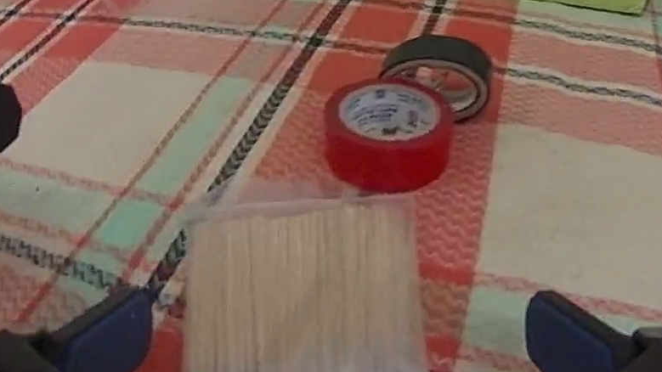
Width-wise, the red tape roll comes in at 4.3 cm.
